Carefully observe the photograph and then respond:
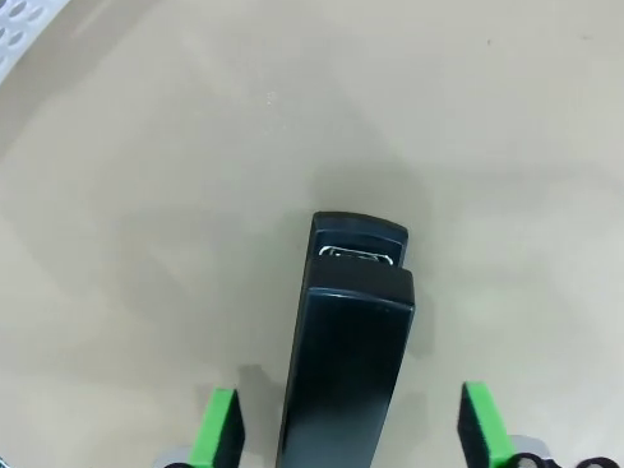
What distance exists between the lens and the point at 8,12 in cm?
11.8

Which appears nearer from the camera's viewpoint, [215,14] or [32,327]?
[215,14]

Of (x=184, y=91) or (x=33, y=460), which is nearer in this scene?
(x=184, y=91)

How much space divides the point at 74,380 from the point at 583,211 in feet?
0.718

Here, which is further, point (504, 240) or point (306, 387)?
point (504, 240)

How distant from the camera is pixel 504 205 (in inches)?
6.02

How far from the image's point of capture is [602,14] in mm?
136

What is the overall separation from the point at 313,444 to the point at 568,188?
0.408 ft

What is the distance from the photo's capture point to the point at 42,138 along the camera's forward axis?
15.8 centimetres

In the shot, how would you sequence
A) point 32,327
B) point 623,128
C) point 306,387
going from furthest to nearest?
point 32,327 > point 623,128 > point 306,387

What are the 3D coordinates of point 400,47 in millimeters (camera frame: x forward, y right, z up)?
(145, 28, 63)

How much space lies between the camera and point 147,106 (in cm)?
15.4

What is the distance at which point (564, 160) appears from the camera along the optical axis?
14.8cm

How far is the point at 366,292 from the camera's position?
0.108m

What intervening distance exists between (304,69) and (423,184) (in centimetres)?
5.6

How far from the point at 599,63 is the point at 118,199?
184 mm

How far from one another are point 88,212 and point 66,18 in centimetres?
7.7

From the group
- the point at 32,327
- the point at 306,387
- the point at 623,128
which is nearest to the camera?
the point at 306,387

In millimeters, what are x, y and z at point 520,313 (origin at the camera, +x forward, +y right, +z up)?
(160, 78, -29)

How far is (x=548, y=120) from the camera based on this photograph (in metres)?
0.146

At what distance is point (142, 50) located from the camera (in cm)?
15.0

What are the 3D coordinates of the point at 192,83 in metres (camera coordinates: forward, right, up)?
(0.151, -0.042, 0.052)
